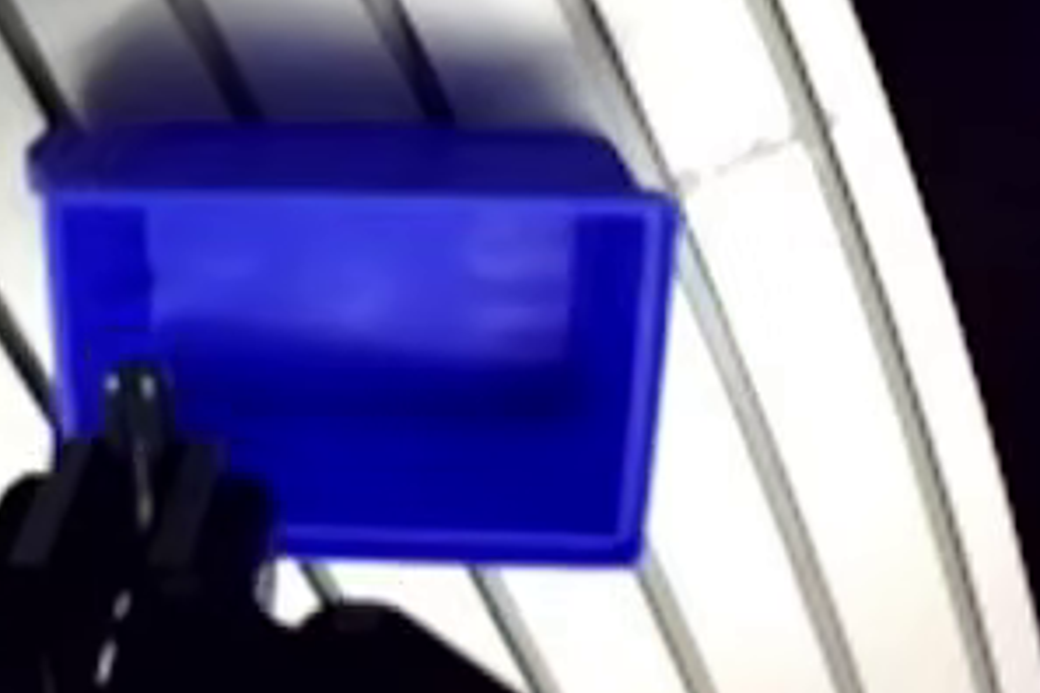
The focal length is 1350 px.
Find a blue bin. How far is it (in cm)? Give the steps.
Location: (386, 285)
Edges: (57, 330), (659, 354)
Span in the image = sqrt((659 - 57)**2 + (354 - 330)**2) = 602 px
Physical span ~ 16.5 cm
Depth = focal length * physical span / span in the image = 1350 * 16.5 / 602 = 37.0 cm
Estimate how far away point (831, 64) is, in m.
0.37
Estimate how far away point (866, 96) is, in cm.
37.2
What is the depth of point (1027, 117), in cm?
122.3
